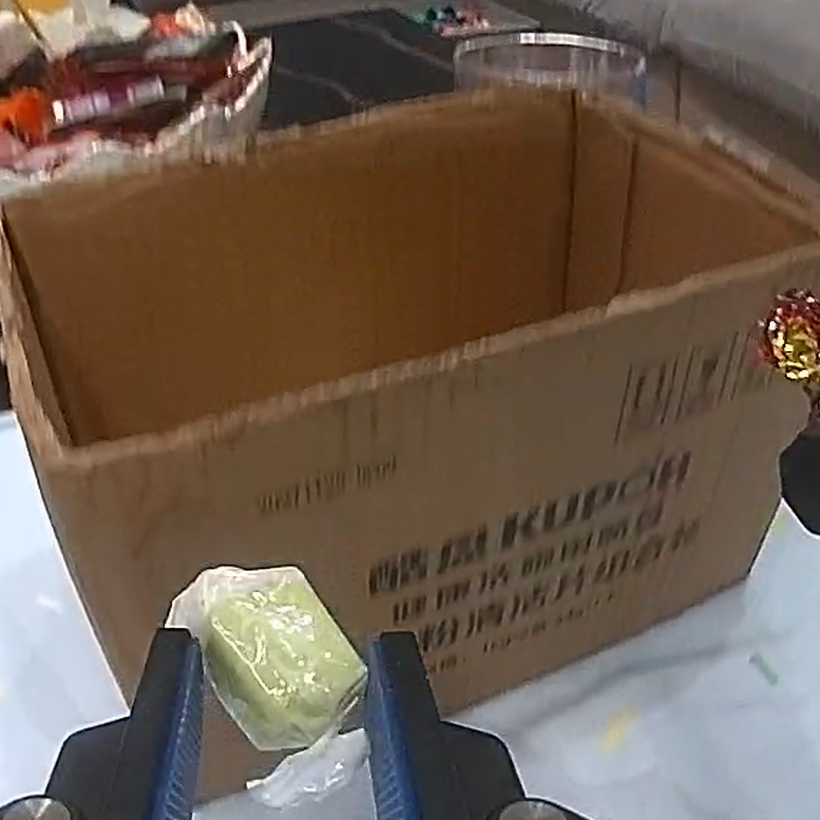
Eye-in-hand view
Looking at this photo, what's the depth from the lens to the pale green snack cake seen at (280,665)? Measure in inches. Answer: 4.6 in.
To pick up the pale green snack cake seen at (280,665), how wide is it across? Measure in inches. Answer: 0.8 in.
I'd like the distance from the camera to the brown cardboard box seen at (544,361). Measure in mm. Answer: 192 mm.
